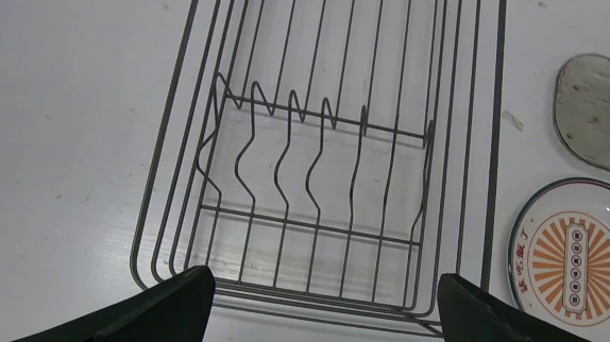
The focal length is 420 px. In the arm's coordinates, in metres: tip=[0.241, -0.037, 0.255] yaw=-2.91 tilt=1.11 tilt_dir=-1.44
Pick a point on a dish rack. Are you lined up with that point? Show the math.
Dish rack: pixel (299, 169)
Going straight down, the gripper lands at: (278, 305)
Offset right in the image ~ 0.014 m
Offset up in the image ~ 0.133 m
Image right, in the arm's axes = (cos(yaw), sin(yaw)) = (cos(-2.91), sin(-2.91)) = (-0.973, -0.230)
Image up, in the arm's axes = (-sin(yaw), cos(yaw)) = (0.230, -0.973)
Move = offset right * image right + offset up * image up = 0.014 * (-0.973, -0.230) + 0.133 * (0.230, -0.973) = (0.017, -0.133) m
Goal = tip + move = (0.241, -0.037) + (0.017, -0.133) = (0.258, -0.170) m
Distance to move = sqrt(0.017**2 + (-0.133)**2) = 0.134 m
Lined up (within 0.02 m)? 0.134 >= 0.02, so no
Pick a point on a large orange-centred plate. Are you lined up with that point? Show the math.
Large orange-centred plate: pixel (591, 267)
Going straight down, the gripper lands at: (278, 305)
Offset right in the image ~ 0.337 m
Offset up in the image ~ 0.047 m
Image right, in the arm's axes = (cos(yaw), sin(yaw)) = (cos(-2.91), sin(-2.91)) = (-0.973, -0.230)
Image up, in the arm's axes = (-sin(yaw), cos(yaw)) = (0.230, -0.973)
Move = offset right * image right + offset up * image up = 0.337 * (-0.973, -0.230) + 0.047 * (0.230, -0.973) = (-0.317, -0.123) m
Goal = tip + move = (0.241, -0.037) + (-0.317, -0.123) = (-0.076, -0.160) m
Distance to move = sqrt((-0.317)**2 + (-0.123)**2) = 0.340 m
Lined up (within 0.02 m)? 0.340 >= 0.02, so no
